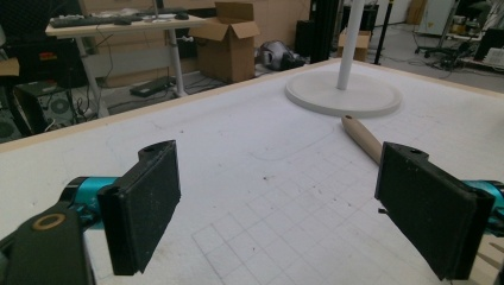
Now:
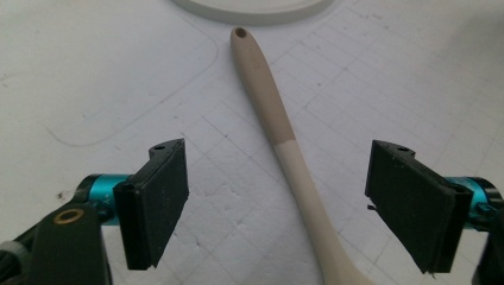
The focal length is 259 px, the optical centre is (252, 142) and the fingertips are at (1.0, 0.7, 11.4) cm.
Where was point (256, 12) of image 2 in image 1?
[352, 110]
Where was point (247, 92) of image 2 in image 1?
[359, 143]
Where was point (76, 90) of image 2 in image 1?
[259, 138]
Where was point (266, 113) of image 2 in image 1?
[375, 150]
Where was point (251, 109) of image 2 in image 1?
[363, 152]
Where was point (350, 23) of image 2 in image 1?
[412, 119]
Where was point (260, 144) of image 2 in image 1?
[373, 167]
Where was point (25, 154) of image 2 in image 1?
[240, 161]
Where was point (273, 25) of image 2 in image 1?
[363, 117]
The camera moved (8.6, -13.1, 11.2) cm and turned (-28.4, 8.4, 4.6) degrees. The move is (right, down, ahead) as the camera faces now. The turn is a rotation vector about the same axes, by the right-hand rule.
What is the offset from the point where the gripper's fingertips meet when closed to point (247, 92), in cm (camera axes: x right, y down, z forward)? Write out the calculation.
In image 1: (359, 143)
Lens distortion: small
Corrected for the turn = (359, 143) rotated by (28.4, -8.4, -4.6) degrees = (322, -2)
Shift in y = -2 − 92 = -94 px
Pixels from centre = -2 − 142 = -144 px
Depth = (focal length × move down − pixels from centre × move ahead) ÷ shift = (259 × (-13.1) − (-144) × 11.2) ÷ (-94) = (-3392.9 − (-1612.8)) ÷ (-94) = -1780.1 ÷ (-94) = 18.9 cm
Right of the camera = (x − centre x) × depth ÷ focal length = (247 − 252) × 18.9 ÷ 259 = -0.4 cm
Down from the camera = (y − centre y) × depth ÷ focal length = (92 − 142) × 18.9 ÷ 259 = -3.6 cm
From the fingertips = (right, down, depth) − fingertips = (-0.4, -3.6, 18.9) − (1.0, 0.7, 11.4) = (-1.4, -4.3, 7.5) cm
Is that point where the fingertips would close? no
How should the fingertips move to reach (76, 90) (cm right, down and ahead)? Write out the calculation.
In image 1: (259, 138)
Lens distortion: small
Corrected for the turn = (259, 138) rotated by (28.4, -8.4, -4.6) degrees = (212, -3)
Shift in x = 212 − 76 = 136 px
Pixels from centre = 212 − 252 = -40 px
Depth = (focal length × move right − pixels from centre × move ahead) ÷ shift = (259 × 8.6 − (-40) × 11.2) ÷ 136 = (2227.4 − (-448)) ÷ 136 = 2675.4 ÷ 136 = 19.7 cm
Right of the camera = (x − centre x) × depth ÷ focal length = (76 − 252) × 19.7 ÷ 259 = -13.4 cm
Down from the camera = (y − centre y) × depth ÷ focal length = (90 − 142) × 19.7 ÷ 259 = -4.0 cm
From the fingertips = (right, down, depth) − fingertips = (-13.4, -4.0, 19.7) − (1.0, 0.7, 11.4) = (-14.4, -4.7, 8.3) cm
Is that point where the fingertips would close? no
